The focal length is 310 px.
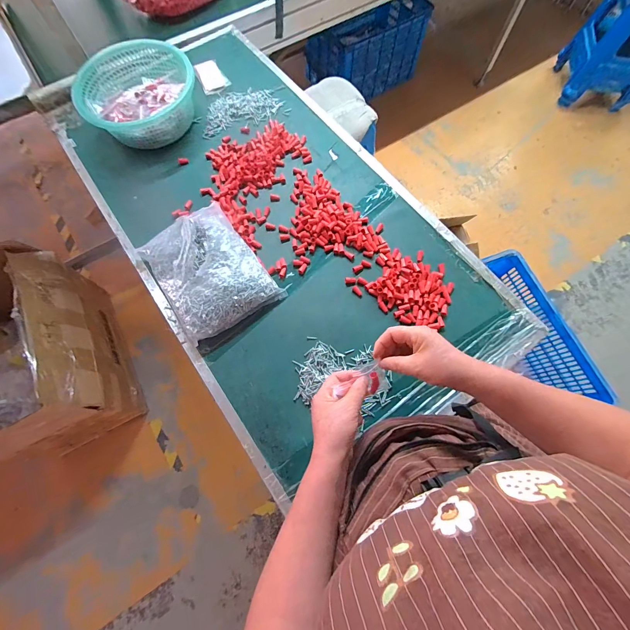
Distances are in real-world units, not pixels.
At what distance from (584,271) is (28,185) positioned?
2.937 m

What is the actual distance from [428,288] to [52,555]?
1.597 metres

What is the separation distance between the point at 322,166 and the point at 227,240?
31.2cm

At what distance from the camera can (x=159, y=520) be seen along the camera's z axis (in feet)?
3.811

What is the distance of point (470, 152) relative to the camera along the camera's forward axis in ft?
5.768

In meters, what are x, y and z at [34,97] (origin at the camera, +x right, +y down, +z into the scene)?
(-0.766, -0.594, 0.837)

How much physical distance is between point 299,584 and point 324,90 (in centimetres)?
139.5

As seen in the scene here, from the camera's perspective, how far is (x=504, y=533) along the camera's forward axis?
0.191 meters

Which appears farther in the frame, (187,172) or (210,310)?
(187,172)

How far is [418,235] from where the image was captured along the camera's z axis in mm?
683

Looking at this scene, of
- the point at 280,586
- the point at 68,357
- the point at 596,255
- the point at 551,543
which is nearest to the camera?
the point at 551,543

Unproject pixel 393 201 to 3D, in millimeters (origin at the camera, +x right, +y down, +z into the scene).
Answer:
(182, -263, 714)

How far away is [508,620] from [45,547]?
1.691 m

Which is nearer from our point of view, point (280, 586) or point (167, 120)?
point (280, 586)

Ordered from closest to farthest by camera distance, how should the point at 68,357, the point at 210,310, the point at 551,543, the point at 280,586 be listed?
the point at 551,543 → the point at 280,586 → the point at 210,310 → the point at 68,357

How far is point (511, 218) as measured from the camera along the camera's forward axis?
1.603 m

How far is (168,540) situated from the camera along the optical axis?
112.8 centimetres

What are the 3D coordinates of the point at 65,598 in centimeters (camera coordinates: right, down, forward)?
(-87.0, 98.8, 106.6)

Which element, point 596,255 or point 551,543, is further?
point 596,255

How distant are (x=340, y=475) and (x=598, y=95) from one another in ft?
8.559

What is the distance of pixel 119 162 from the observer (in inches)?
30.53

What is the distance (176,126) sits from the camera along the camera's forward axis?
2.449 feet

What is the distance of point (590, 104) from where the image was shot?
1.839 metres
